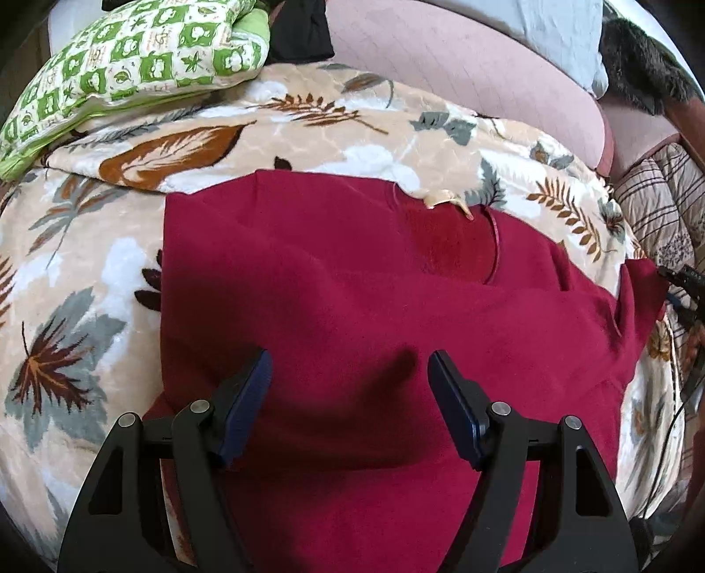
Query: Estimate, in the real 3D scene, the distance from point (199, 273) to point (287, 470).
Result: 4.2 inches
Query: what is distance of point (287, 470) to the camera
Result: 4.2 inches
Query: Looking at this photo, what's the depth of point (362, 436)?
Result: 4.5 inches
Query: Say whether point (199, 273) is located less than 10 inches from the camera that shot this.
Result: yes
